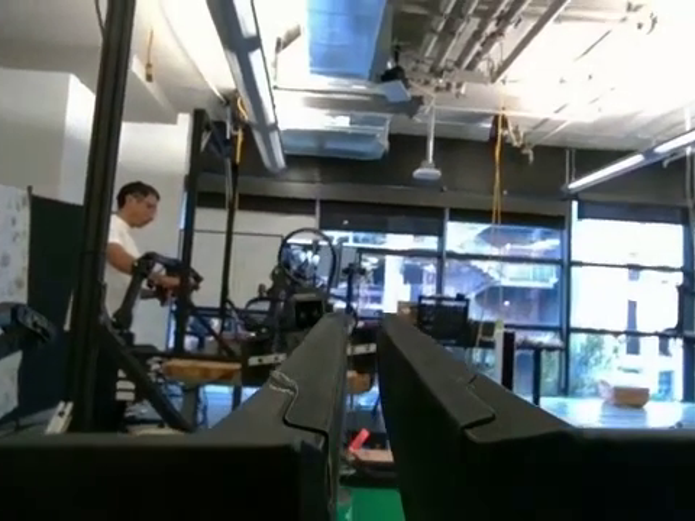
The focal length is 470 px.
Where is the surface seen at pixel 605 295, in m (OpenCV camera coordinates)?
(2.162, 0.296, 4.046)

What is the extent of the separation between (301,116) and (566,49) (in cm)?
183.3

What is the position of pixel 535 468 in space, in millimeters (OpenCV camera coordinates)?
(17, 19, 44)

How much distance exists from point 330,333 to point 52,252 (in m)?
3.602

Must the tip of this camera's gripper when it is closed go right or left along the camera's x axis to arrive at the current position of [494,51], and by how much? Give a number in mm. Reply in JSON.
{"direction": "right", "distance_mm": 903}

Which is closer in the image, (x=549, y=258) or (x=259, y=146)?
(x=259, y=146)

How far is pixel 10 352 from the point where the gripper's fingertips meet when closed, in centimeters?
98.8

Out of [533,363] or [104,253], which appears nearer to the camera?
[104,253]

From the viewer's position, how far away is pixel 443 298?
12.146ft

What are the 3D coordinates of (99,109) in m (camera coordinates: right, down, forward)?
(-0.400, -0.244, 0.735)

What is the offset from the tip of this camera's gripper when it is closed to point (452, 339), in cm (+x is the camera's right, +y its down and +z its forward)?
(79.3, 58.5, 355.0)

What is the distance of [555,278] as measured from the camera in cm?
412.6

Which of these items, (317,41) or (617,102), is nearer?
(317,41)

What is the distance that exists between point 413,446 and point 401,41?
3.124 m

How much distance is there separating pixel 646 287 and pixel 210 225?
3644 millimetres

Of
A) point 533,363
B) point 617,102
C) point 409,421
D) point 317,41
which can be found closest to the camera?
point 409,421

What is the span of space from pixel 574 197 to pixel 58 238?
160.68 inches

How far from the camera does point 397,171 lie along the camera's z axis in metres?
4.152

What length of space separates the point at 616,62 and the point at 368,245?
213.7cm

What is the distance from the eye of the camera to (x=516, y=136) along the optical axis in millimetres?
3936

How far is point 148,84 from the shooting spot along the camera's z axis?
117.93 inches

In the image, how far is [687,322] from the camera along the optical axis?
150.82 inches

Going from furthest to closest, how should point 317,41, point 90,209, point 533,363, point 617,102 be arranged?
1. point 533,363
2. point 617,102
3. point 317,41
4. point 90,209

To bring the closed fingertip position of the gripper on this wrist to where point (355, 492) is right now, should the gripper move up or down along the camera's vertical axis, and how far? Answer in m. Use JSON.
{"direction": "down", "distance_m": 0.313}

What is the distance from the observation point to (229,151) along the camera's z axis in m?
3.488

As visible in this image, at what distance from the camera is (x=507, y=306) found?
160.52 inches

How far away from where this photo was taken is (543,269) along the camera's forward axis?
13.554 feet
